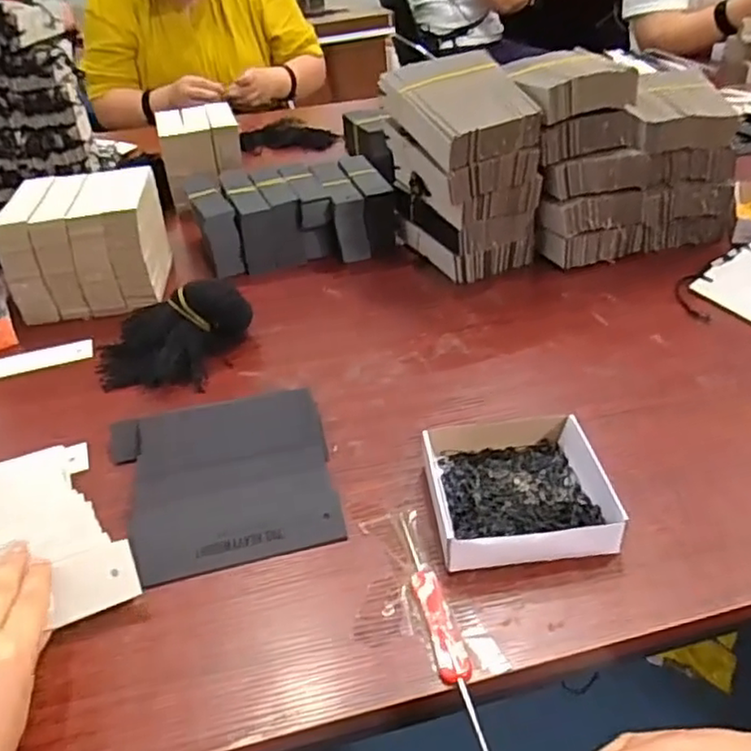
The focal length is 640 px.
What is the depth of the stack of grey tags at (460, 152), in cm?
64.1
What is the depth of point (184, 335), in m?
0.533
